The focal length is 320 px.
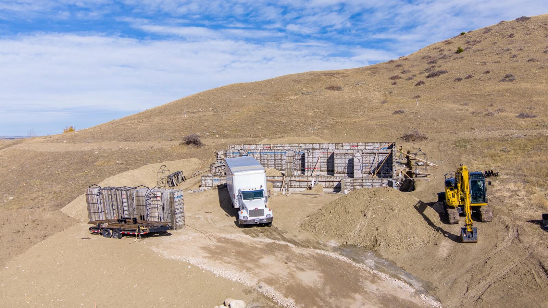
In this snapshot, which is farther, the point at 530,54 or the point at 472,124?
the point at 530,54

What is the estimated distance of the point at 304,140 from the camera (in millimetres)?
39562

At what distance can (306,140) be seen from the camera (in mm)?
39438

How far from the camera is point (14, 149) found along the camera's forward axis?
4344 cm

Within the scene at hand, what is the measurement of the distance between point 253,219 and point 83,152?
3275 cm

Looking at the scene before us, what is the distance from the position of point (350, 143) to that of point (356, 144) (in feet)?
2.00

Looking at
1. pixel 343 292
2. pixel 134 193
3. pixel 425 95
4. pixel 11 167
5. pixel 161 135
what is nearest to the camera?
pixel 343 292

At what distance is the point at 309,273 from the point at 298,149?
18706mm

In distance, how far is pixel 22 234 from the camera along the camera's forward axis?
14234 millimetres

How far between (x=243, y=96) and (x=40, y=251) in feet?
184

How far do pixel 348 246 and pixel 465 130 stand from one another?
31.9 meters

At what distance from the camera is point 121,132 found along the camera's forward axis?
4903 cm

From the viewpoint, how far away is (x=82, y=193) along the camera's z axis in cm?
2633

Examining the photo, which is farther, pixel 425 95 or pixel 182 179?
pixel 425 95

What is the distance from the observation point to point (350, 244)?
15688 mm

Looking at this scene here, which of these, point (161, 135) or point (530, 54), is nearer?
point (161, 135)

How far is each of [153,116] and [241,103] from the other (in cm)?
1672

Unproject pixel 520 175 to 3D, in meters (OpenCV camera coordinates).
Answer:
(17.50, 1.51, 22.44)

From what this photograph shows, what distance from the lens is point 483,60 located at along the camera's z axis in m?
65.8

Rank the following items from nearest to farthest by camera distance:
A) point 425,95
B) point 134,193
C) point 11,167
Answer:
point 134,193 < point 11,167 < point 425,95

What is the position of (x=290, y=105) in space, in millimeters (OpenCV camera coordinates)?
(3108, -9100, 59188)

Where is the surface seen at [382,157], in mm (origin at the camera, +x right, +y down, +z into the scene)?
(9432, 297, 27438)

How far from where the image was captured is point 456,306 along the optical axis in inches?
421
